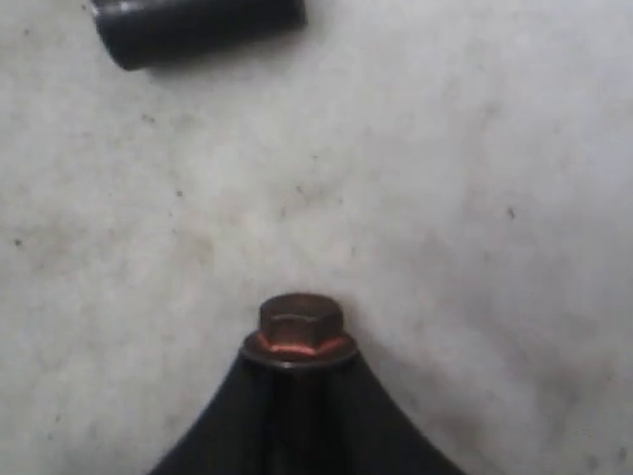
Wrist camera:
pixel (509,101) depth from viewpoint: 11.3 cm
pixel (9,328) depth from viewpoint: 12.5 cm
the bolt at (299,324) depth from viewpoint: 10.8 cm
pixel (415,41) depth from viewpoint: 11.2 cm
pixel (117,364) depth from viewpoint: 12.6 cm
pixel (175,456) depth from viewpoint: 7.9 cm
